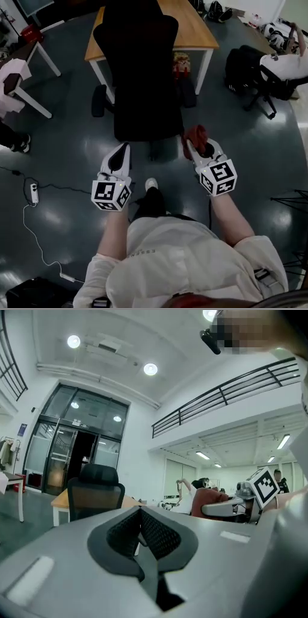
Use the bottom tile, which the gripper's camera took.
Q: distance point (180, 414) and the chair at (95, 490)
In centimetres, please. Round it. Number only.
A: 338
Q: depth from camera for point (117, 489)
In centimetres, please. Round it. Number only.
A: 80
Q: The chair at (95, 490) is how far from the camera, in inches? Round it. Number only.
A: 26
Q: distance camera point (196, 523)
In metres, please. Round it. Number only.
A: 0.07
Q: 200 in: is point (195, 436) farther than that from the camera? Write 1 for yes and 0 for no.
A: 0
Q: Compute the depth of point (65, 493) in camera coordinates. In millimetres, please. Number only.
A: 735
